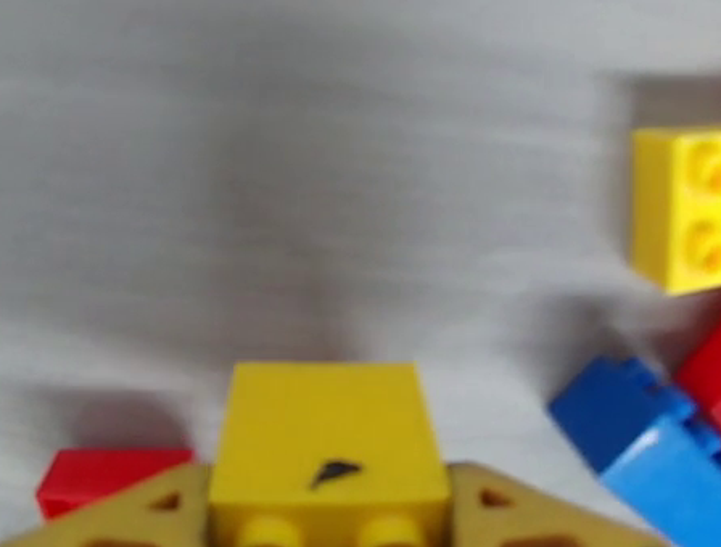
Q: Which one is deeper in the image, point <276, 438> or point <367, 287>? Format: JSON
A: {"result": "point <367, 287>"}
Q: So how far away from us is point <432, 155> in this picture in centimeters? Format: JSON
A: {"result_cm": 13.0}
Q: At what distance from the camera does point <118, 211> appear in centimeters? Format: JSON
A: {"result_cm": 12.6}
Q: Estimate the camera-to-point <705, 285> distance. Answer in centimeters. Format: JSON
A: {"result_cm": 12.6}
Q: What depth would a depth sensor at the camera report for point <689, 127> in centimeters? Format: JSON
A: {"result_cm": 13.5}
